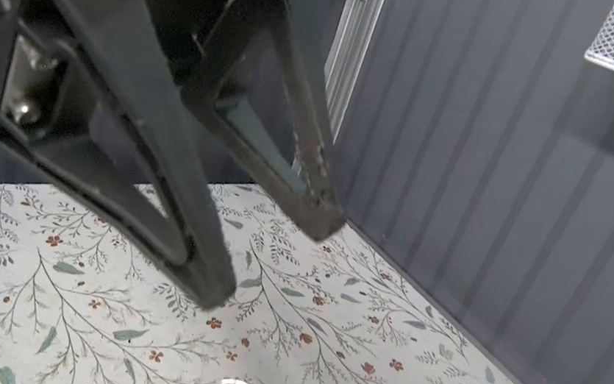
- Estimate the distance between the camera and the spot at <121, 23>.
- That's 10.5 centimeters.
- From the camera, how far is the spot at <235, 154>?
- About 17.3 centimeters from the camera.
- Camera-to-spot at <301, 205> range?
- The spot at <301, 205> sits about 15.7 centimeters away.
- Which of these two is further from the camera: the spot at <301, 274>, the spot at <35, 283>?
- The spot at <301, 274> is the farther one.
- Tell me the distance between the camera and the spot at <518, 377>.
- Looks like 67.0 centimeters.
